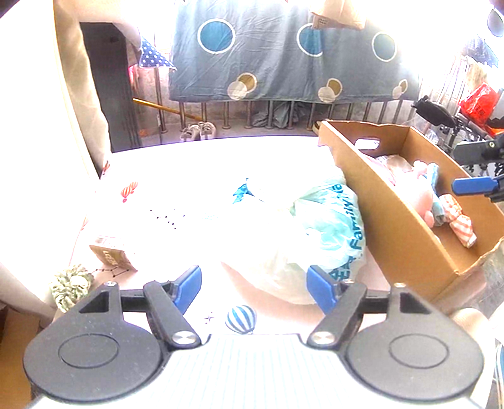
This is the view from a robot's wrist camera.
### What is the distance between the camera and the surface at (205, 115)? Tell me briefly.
Roughly 58.2 in.

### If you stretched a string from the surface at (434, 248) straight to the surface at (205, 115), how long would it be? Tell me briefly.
Around 61.0 in.

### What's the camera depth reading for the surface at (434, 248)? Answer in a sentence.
The depth is 8.5 in.

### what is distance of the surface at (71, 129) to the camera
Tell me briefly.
Estimated at 13.2 in.

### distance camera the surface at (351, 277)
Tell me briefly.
Close to 11.1 in.

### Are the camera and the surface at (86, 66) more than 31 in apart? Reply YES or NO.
NO

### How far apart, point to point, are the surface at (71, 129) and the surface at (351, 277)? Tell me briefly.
Roughly 21.8 in.

